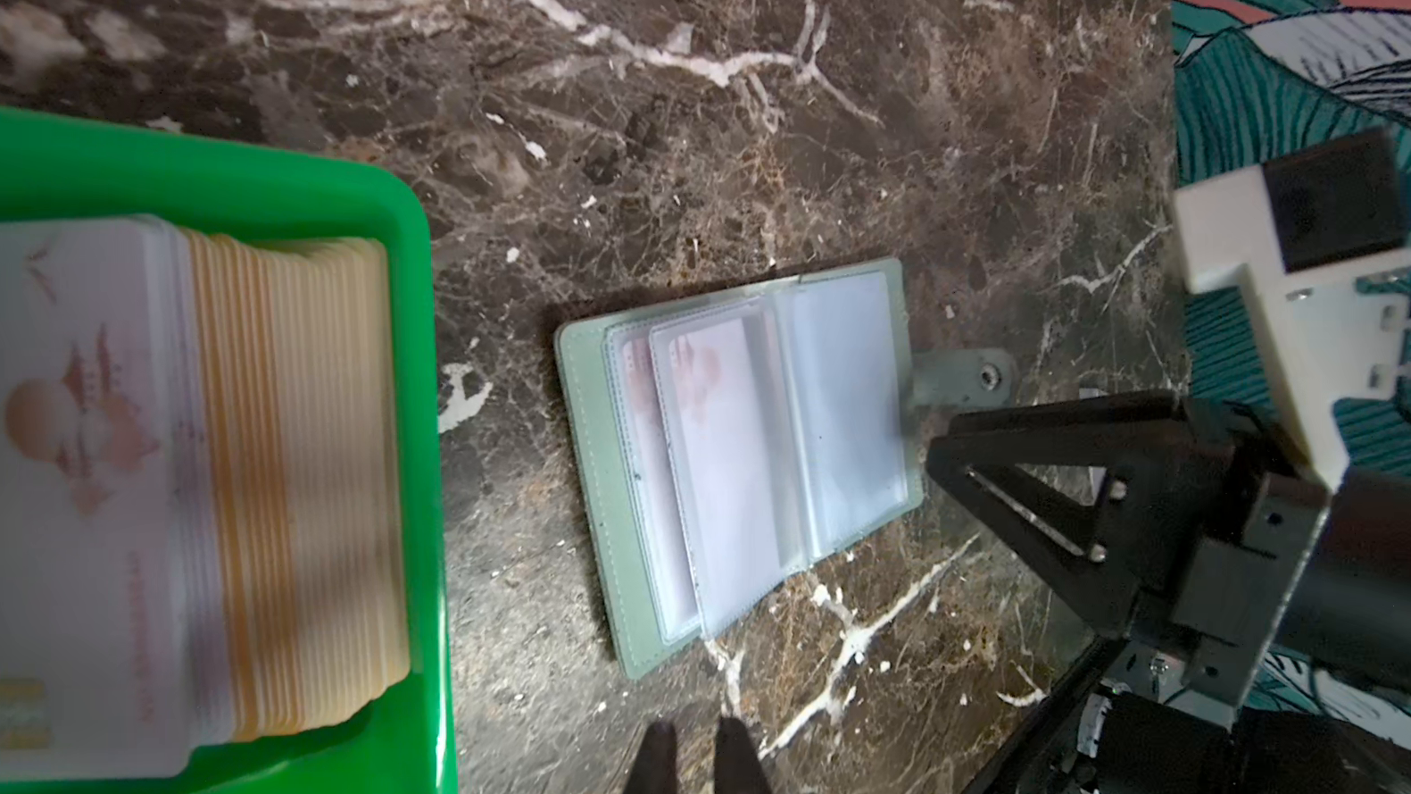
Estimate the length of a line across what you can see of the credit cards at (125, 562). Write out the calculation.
Physical size ~ 8.8 cm
Opposite edges: (106, 217), (138, 779)
Size in pixels = sqrt((138 - 106)**2 + (779 - 217)**2) = 563 px
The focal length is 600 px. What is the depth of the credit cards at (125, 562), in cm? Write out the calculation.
Depth = focal length * physical size / size in pixels = 600 * 8.8 / 563 = 9.4 cm
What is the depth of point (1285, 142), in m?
0.466
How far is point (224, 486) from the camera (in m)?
0.107
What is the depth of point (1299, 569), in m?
0.156
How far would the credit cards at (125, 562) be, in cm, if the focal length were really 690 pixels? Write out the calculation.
Depth = focal length * physical size / size in pixels = 690 * 8.8 / 563 = 10.8 cm
